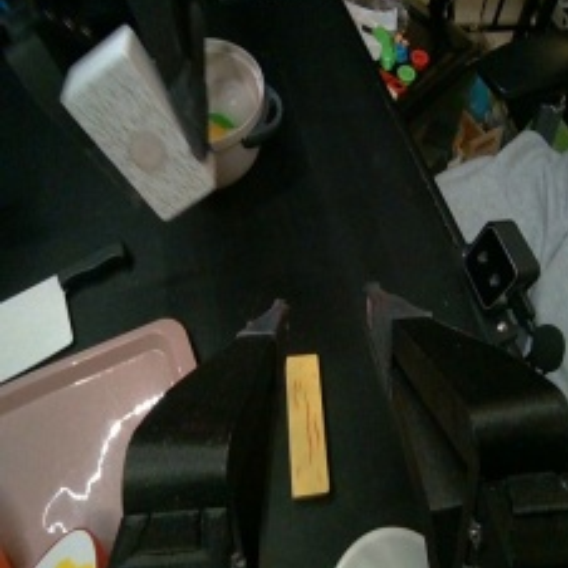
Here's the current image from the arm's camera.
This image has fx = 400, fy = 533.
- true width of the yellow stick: 27 mm
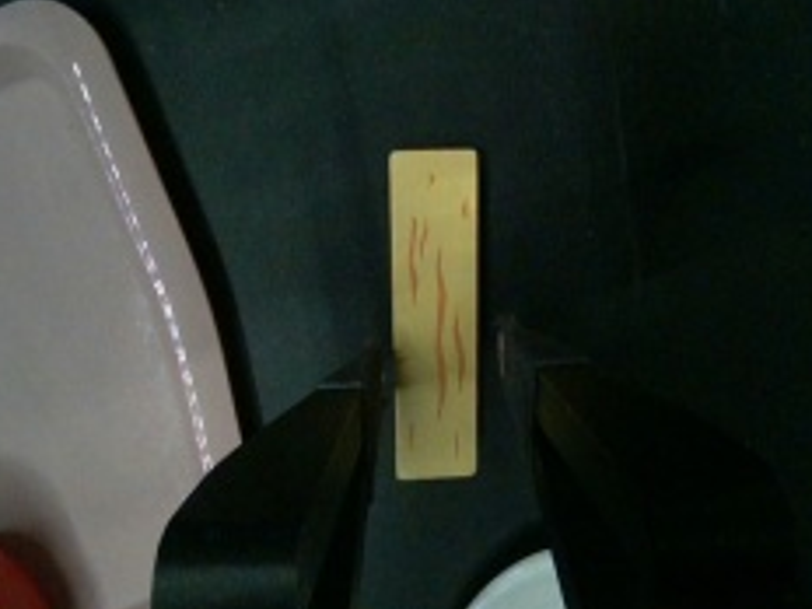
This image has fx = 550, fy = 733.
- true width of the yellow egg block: 26 mm
